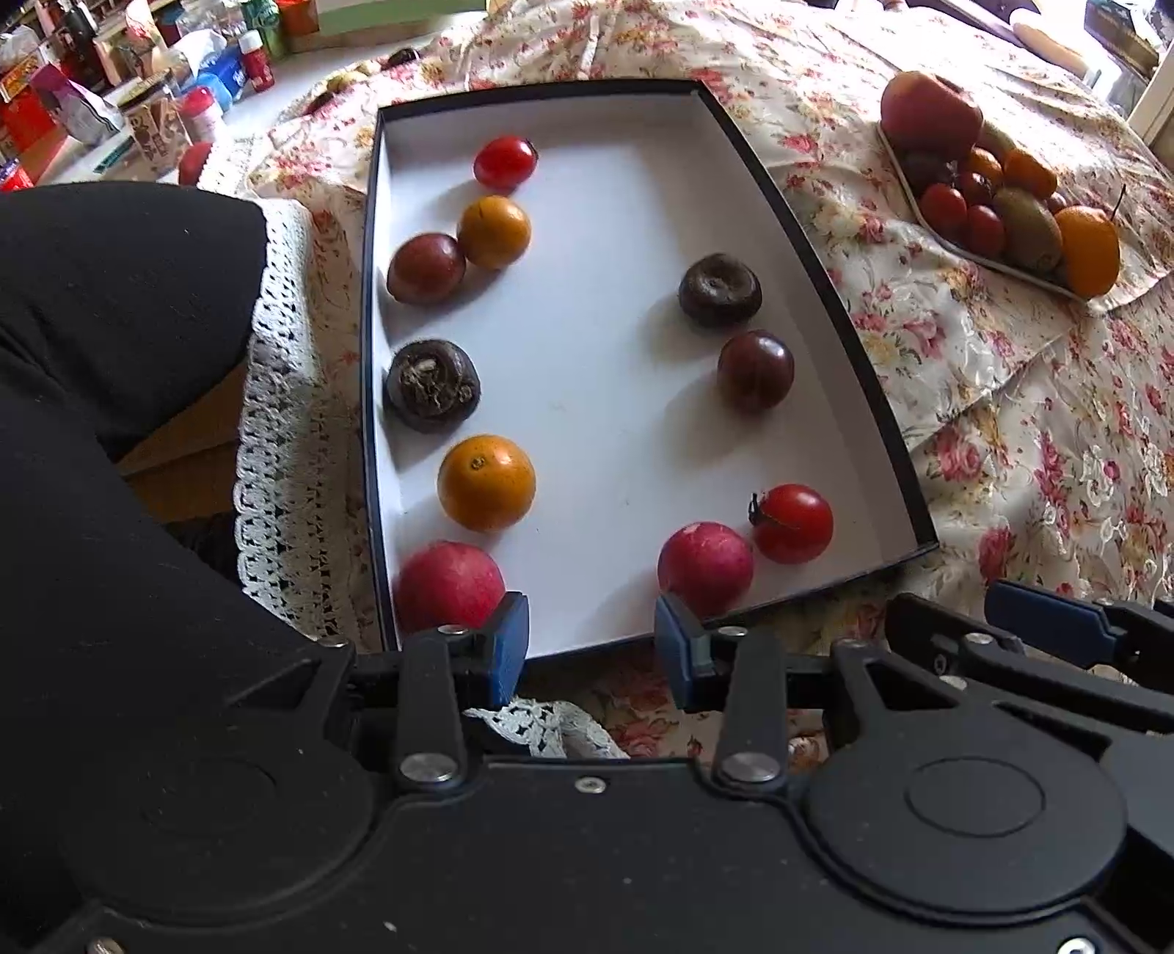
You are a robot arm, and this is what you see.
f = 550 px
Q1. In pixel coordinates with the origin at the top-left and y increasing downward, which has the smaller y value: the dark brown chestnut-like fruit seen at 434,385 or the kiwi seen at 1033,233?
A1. The kiwi.

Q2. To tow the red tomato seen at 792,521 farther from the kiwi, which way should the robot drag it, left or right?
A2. Left.

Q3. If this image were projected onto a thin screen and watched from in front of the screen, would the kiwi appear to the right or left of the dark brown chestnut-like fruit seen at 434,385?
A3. Right.

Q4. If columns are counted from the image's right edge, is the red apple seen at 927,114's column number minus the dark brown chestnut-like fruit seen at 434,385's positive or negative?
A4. Negative.

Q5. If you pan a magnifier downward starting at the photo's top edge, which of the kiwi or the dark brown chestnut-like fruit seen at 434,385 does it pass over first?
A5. The kiwi.

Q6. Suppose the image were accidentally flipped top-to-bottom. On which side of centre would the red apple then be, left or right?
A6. Right.

